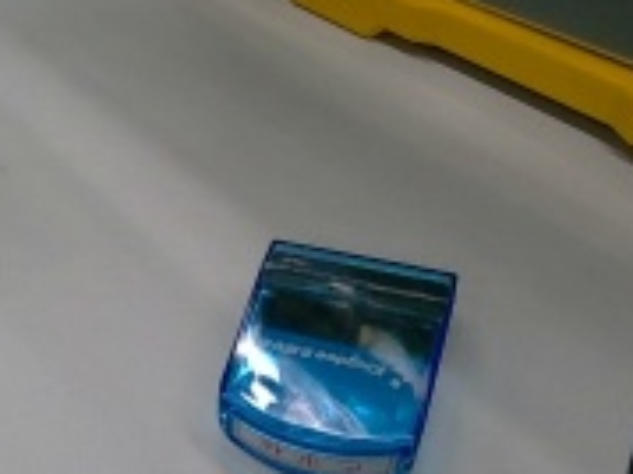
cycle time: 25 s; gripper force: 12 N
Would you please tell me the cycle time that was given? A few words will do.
25 s
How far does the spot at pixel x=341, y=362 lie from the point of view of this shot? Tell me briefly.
The scene depth at the spot at pixel x=341, y=362 is 7.2in.
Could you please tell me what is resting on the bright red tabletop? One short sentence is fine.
The surface is actually a plain light grey, and a translucent blue plastic item is resting on it.
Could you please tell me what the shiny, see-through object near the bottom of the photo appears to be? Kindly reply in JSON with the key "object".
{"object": "translucent blue plastic item, possibly a small case or self-inking stamp"}
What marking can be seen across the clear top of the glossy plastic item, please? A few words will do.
A curved line of pale lettering
